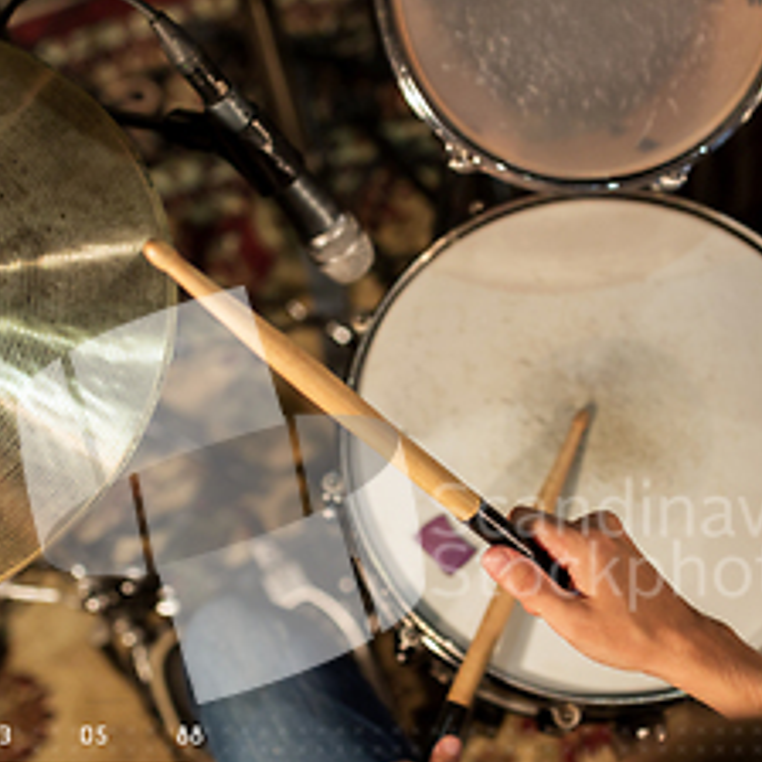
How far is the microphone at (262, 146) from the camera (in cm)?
93.1
